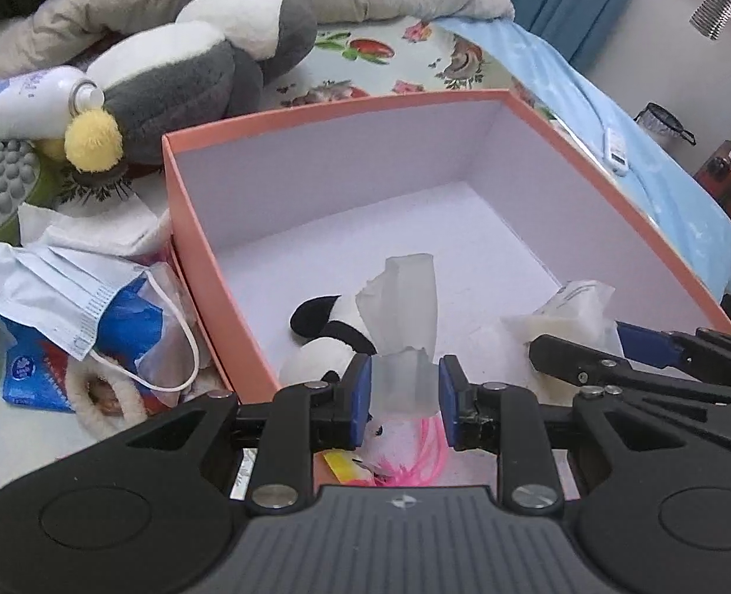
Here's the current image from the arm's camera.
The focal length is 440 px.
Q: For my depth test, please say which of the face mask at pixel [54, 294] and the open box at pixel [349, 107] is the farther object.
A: open box
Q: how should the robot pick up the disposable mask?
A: pinch it gently by an ear loop and lift slowly so the loop doesn't snag on anything nearby.
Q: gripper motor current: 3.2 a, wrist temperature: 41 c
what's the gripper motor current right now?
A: the gripper motor current is 3.2 a.
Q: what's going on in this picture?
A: a black gripper with blue-tipped jaws is held over an open box with a black and white plush and a few other things inside, and there's clutter on the surface around it.
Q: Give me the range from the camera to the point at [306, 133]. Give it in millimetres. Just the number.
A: 281
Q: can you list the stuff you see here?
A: there's an open box, a black and white plush, something pink and stringy, a face mask, a blue packet, a white bottle, a big grey and white plush, a floral cloth, a light blue cloth and a black gripper.
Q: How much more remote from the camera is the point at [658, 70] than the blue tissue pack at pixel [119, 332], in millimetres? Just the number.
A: 1447
